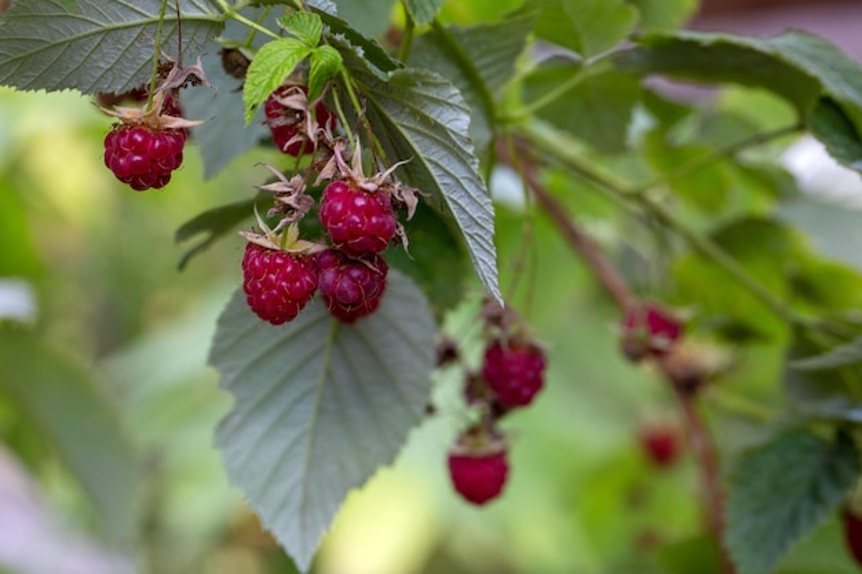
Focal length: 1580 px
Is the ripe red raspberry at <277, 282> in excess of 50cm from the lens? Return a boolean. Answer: False
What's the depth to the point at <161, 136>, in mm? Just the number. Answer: 393
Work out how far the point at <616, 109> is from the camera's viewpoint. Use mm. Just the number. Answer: 568
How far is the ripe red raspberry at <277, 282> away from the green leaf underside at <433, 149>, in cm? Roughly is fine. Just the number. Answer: 5
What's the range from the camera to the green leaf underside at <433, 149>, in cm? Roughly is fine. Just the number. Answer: 39
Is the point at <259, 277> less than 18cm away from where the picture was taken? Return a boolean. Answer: False
